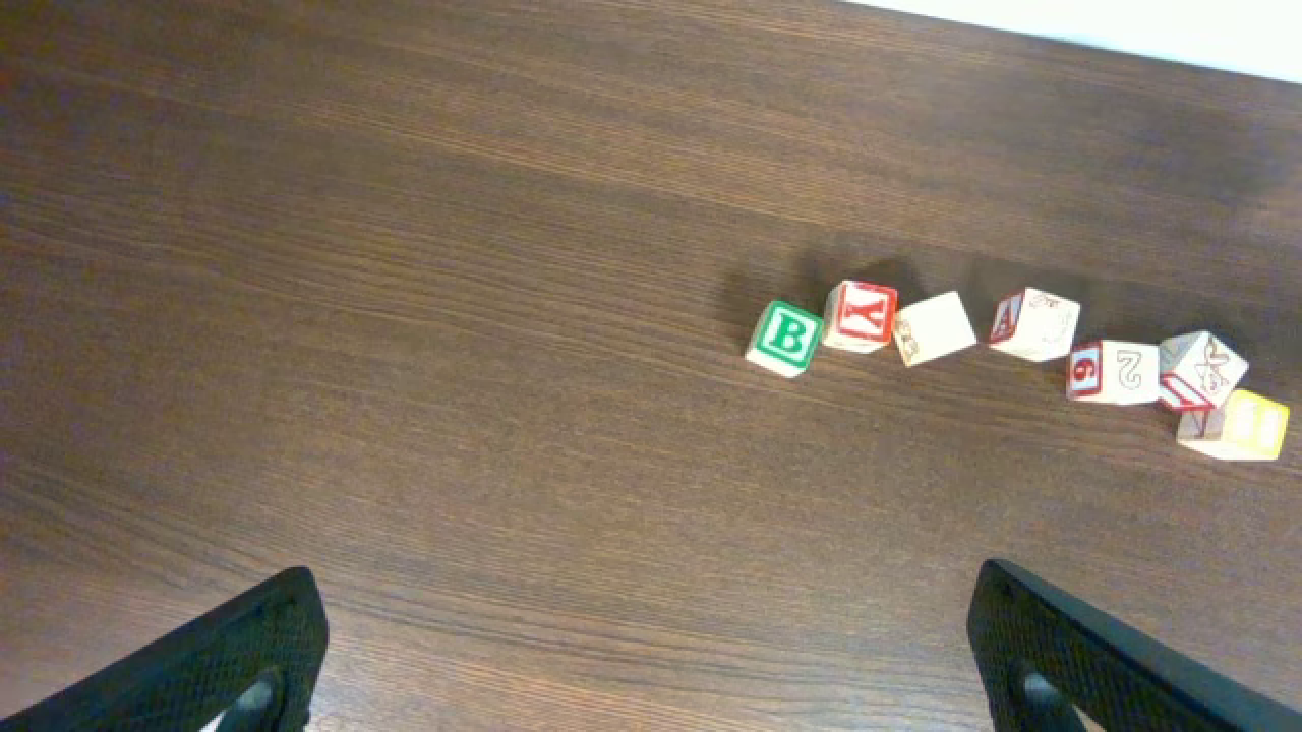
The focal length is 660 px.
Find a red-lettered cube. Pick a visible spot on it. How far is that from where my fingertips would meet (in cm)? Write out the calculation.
Where the fingertips would meet: pixel (645, 601), depth ~ 9.5 cm
Red-lettered cube: pixel (857, 312), depth ~ 35.1 cm
Forward = object depth - fingertip depth = 35.1 - 9.5 = 25.6 cm
Right of the fingertips ~ 11.0 cm
Down from the fingertips ~ -6.4 cm
Straight-line distance = sqrt(forward**2 + right**2 + down**2) = sqrt(25.6**2 + 11.0**2 + (-6.4)**2) = 28.6 cm
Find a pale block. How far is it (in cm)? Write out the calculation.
Position in the image: (932, 328)
Edges: (922, 301), (941, 357)
Size in the image = sqrt((941 - 922)**2 + (357 - 301)**2) = 59 px
Actual size ~ 3.1 cm
Distance = focal length * actual size / size in the image = 660 * 3.1 / 59 = 34.7 cm
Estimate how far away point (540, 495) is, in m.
0.367
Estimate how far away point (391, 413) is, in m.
0.373
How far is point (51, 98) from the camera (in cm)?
40.1
